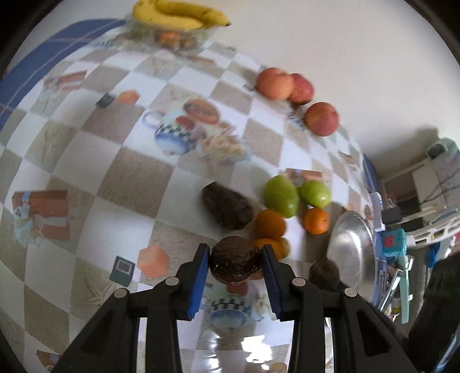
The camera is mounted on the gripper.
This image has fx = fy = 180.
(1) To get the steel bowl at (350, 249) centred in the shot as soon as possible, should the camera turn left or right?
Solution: right
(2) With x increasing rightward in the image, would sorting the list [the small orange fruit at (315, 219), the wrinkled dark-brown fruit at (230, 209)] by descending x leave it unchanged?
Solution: yes
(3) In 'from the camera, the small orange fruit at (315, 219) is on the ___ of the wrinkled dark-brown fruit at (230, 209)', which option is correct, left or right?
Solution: right
